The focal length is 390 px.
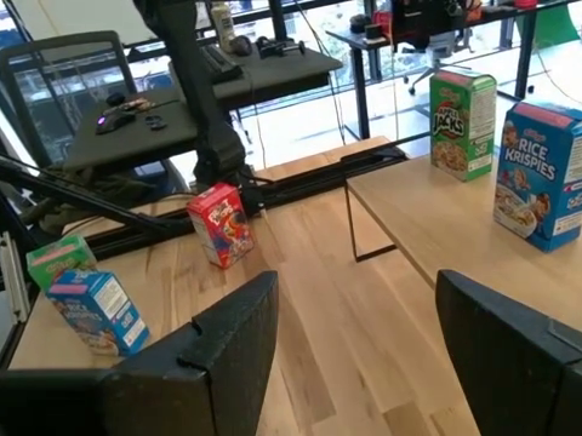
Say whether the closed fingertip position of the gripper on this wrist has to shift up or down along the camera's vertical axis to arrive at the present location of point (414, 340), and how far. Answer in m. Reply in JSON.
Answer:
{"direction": "down", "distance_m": 0.135}

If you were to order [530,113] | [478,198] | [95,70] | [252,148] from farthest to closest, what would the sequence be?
1. [252,148]
2. [95,70]
3. [478,198]
4. [530,113]

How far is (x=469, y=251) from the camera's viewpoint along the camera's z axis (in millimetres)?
377

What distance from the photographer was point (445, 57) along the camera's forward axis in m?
3.395

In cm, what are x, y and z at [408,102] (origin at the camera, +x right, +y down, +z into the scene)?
(104.5, -102.9, 342.0)

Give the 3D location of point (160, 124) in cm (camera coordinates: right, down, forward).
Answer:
(-37.0, -26.9, 116.2)

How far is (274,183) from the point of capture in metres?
0.849

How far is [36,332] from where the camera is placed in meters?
0.636

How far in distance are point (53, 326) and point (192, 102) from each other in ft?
1.357

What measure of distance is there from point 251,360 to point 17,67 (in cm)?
191.6

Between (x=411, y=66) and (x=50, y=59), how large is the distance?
2.890 m

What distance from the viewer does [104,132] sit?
1.202 m

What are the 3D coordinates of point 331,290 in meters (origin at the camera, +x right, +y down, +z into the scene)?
(0.062, 0.107, 0.582)

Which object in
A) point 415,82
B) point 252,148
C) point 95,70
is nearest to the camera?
point 95,70

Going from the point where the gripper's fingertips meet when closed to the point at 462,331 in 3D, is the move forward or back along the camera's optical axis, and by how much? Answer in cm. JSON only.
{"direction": "back", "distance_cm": 2.3}

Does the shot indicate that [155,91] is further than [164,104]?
Yes

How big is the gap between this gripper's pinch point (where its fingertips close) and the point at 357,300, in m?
0.462

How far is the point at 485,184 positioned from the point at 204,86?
458 millimetres

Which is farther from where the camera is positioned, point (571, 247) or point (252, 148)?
point (252, 148)

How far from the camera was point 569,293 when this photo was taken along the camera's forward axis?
31.0 centimetres

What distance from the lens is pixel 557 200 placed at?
0.318 m

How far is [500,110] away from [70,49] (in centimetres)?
282.6

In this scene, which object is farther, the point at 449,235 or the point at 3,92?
the point at 3,92

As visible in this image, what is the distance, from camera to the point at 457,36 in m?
3.357

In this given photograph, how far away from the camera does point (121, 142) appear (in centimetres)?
112.1

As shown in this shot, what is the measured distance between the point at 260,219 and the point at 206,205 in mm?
183

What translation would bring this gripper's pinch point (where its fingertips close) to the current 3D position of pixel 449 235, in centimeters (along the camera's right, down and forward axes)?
(14.8, 0.0, 29.6)
